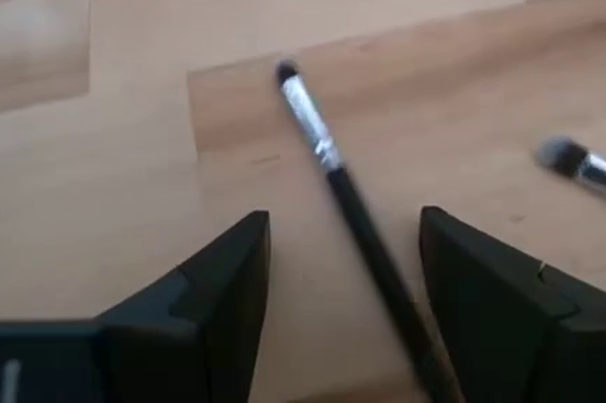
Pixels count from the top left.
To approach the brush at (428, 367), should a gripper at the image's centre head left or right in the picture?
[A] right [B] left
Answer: [A] right
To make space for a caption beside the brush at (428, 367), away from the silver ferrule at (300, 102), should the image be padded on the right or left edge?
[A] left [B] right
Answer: [B] right
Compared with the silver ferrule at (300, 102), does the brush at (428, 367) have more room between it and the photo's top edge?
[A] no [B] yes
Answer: [B] yes
